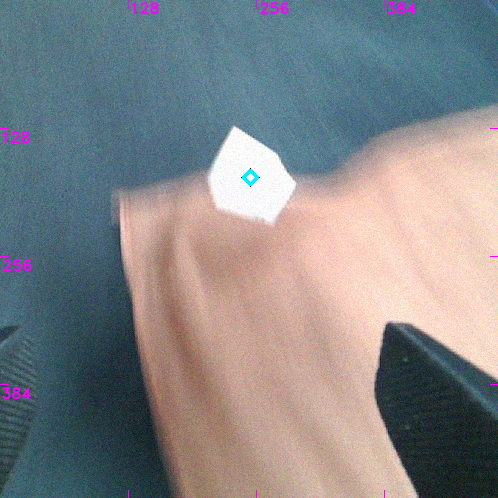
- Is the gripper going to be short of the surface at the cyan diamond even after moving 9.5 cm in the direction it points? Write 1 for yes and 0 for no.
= 1
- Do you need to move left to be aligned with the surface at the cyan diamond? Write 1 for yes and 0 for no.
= 0
